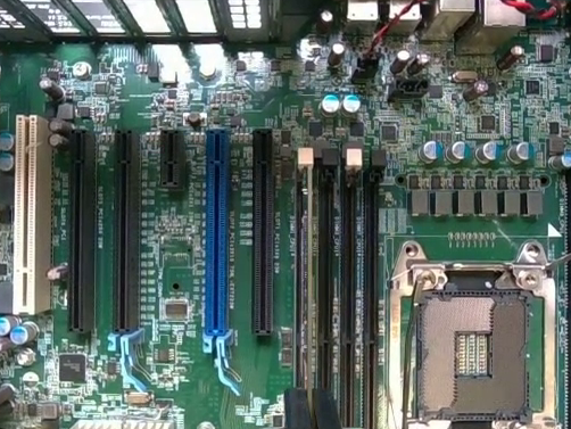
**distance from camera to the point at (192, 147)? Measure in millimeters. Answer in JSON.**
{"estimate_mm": 207}

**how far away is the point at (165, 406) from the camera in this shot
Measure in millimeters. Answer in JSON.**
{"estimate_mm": 199}

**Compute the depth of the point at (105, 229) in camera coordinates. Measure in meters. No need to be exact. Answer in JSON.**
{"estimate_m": 0.20}

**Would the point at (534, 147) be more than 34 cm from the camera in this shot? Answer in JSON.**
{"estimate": false}

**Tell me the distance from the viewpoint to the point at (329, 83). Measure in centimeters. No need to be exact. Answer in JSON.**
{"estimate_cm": 21}

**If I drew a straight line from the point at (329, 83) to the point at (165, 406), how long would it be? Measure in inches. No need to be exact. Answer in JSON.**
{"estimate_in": 7}

